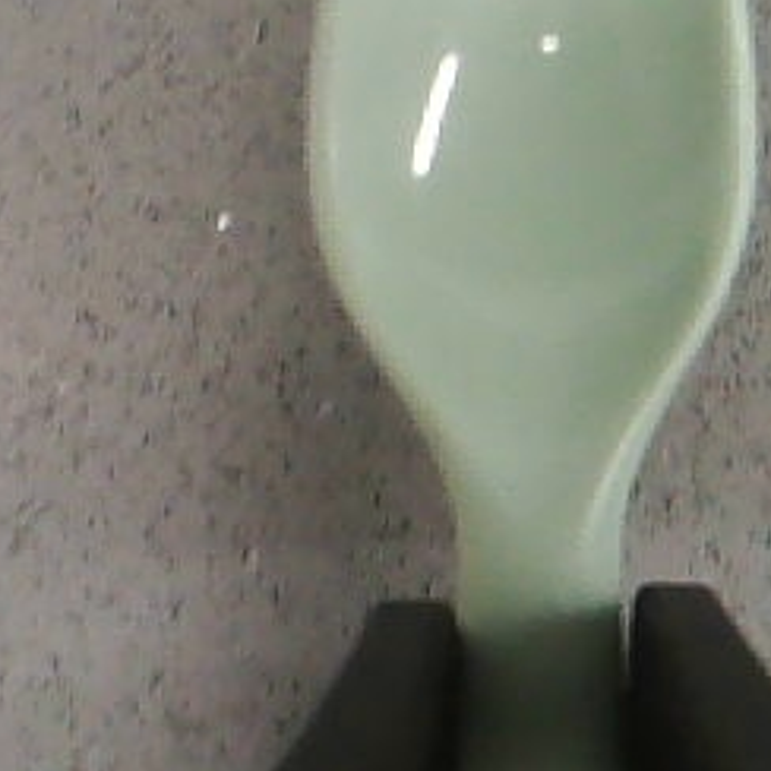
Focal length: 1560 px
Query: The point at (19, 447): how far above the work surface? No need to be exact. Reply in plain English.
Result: Measured up from the work surface, the point at (19, 447) is at 0 cm.
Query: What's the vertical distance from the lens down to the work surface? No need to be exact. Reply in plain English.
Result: The camera is 35 cm above the work surface.
